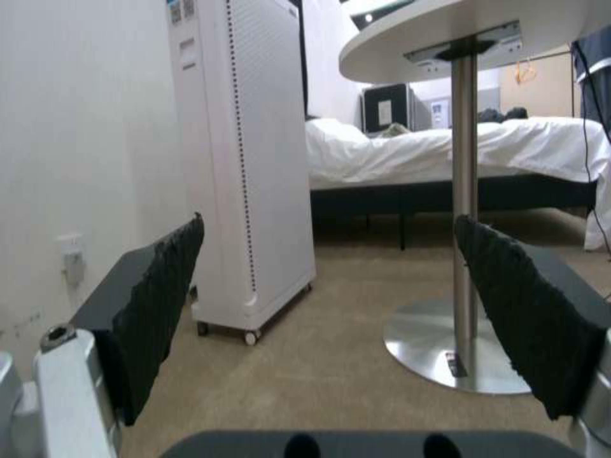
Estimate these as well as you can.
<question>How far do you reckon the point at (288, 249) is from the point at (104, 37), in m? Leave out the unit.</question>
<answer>0.927</answer>
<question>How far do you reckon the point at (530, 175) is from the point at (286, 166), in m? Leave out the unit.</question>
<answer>1.298</answer>
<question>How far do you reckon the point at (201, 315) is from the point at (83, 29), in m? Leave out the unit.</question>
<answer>0.880</answer>
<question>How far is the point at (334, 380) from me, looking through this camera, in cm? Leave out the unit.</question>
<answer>89.0</answer>
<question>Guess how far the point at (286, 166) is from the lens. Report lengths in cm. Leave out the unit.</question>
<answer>125.3</answer>
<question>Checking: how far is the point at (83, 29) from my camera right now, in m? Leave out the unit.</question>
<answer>1.096</answer>
